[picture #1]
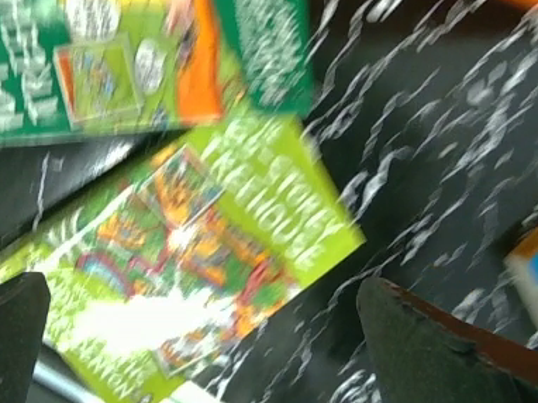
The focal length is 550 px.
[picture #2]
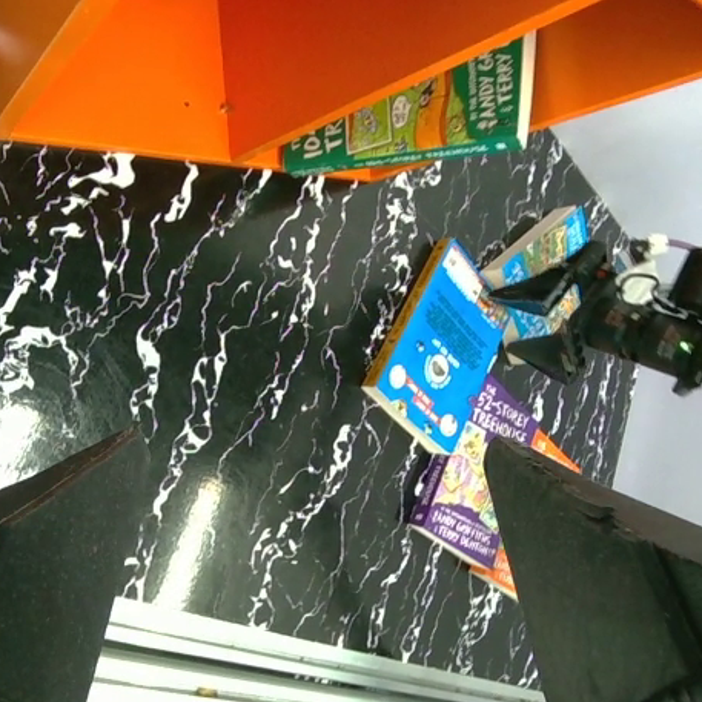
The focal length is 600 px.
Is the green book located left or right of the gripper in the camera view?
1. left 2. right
2

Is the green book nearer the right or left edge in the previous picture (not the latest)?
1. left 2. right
1

